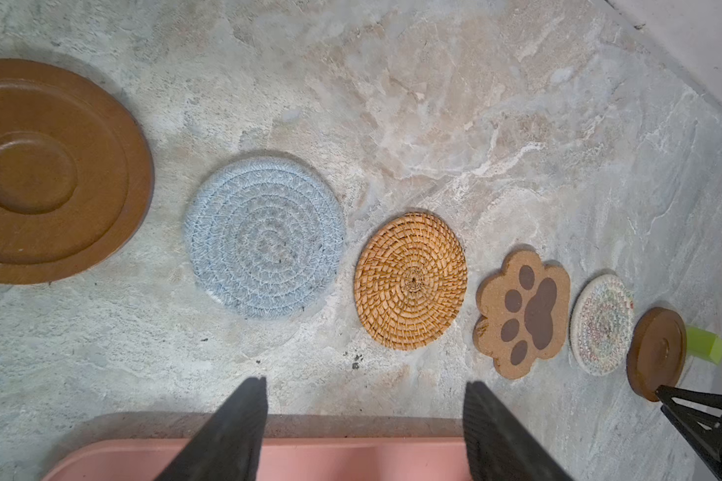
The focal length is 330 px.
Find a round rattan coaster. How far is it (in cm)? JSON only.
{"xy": [410, 285], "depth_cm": 27.1}
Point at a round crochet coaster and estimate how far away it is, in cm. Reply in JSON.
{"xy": [265, 213], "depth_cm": 22.4}
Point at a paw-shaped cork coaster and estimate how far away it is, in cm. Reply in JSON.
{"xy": [522, 297], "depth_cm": 31.8}
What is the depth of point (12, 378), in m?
0.18
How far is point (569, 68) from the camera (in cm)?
33.8
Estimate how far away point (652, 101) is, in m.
0.39
